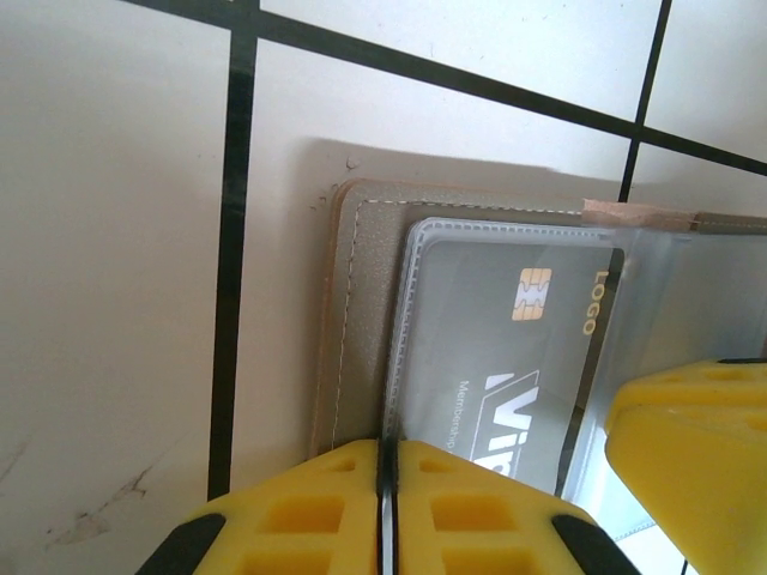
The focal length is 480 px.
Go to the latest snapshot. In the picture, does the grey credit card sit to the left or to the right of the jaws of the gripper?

Right.

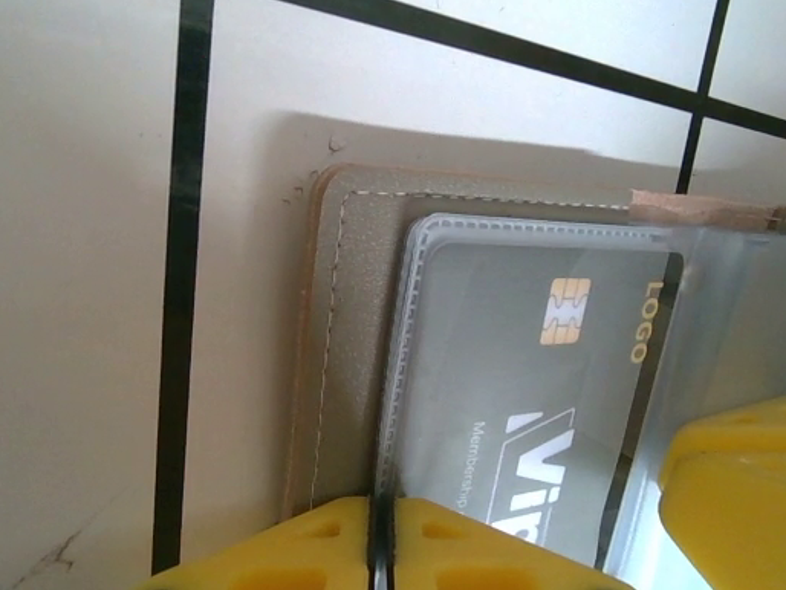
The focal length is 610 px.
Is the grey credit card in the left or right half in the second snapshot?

Right.

